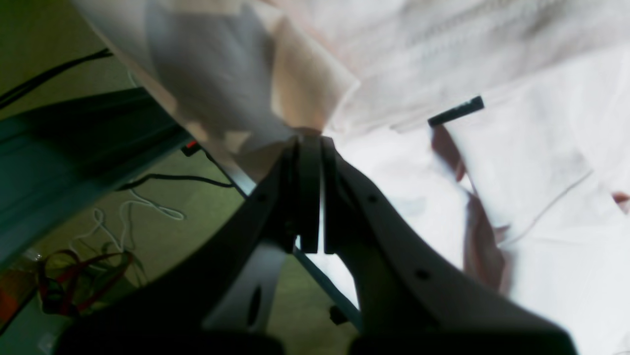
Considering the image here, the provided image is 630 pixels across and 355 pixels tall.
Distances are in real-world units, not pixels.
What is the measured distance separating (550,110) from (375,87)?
77 mm

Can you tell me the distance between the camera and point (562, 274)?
0.155 m

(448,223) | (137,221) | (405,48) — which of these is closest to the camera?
(405,48)

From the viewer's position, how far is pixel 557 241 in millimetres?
143

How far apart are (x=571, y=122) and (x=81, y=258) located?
1.554 metres

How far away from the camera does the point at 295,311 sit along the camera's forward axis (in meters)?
1.236

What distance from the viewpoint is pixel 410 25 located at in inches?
4.12

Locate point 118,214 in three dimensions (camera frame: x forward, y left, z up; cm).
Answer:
(102.0, 75.0, -13.8)

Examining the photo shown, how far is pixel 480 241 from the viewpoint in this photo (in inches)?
6.06

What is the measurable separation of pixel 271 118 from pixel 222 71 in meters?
0.029

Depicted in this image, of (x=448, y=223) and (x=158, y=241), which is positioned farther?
(x=158, y=241)

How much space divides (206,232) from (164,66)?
1024 millimetres

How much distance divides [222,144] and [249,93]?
1.06 inches

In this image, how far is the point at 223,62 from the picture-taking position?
0.117 metres

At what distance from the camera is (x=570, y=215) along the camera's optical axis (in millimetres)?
134

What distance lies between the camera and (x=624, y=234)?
0.462 feet

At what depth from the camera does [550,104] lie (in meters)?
0.115

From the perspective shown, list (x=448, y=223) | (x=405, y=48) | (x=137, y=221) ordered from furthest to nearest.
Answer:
(x=137, y=221), (x=448, y=223), (x=405, y=48)

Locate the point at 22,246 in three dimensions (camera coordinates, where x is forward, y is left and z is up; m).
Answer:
(0.124, 0.137, -0.032)

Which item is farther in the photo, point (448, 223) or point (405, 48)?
point (448, 223)

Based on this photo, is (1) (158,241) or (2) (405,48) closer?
(2) (405,48)

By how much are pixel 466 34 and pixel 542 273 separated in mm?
141

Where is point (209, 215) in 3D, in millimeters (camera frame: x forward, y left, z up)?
(1005, 394, -141)
